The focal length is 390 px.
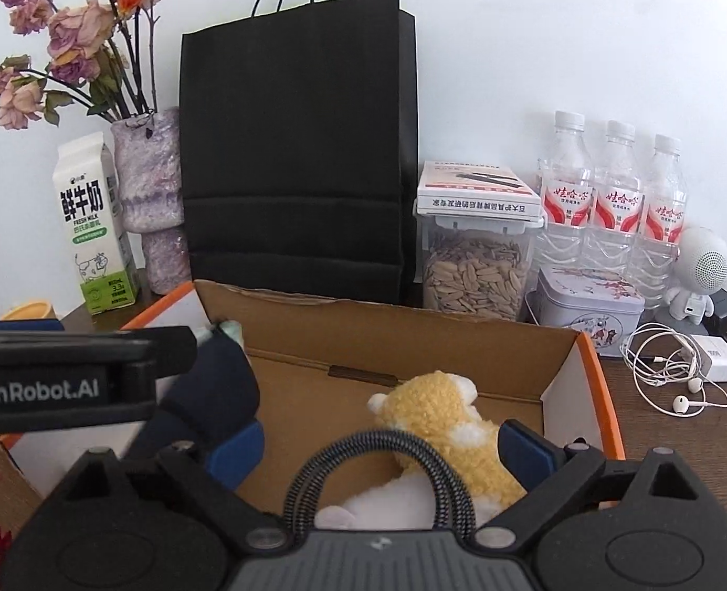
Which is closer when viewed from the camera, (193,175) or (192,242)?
(193,175)

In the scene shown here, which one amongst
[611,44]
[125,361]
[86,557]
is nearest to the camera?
[86,557]

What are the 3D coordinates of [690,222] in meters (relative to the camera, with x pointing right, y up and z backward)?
(0.403, 0.103, -0.354)

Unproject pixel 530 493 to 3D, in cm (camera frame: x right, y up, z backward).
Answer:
(3.3, -3.8, -6.4)

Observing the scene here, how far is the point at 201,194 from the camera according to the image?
1.326 ft

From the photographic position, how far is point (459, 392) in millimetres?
214

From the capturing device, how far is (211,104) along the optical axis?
35.8 centimetres

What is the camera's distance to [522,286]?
348 mm

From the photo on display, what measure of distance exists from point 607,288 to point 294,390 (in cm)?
30.6

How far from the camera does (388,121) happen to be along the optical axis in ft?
1.04

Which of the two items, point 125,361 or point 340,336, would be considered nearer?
point 125,361

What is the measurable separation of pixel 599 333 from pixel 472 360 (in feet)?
0.50

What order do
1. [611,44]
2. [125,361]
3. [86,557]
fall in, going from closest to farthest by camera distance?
[86,557] < [125,361] < [611,44]

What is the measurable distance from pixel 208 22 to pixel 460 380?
539 millimetres

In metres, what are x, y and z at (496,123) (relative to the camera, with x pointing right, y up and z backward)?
(0.145, 0.196, -0.391)

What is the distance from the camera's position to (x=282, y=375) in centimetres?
32.2

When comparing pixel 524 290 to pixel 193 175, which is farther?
pixel 193 175

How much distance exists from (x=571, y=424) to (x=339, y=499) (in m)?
0.15

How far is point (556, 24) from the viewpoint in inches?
12.53

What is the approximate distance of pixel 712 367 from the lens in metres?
0.27

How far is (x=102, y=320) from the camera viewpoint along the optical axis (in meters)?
0.43

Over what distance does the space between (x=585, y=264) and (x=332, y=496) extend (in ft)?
1.16

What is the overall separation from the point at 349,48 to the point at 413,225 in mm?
186
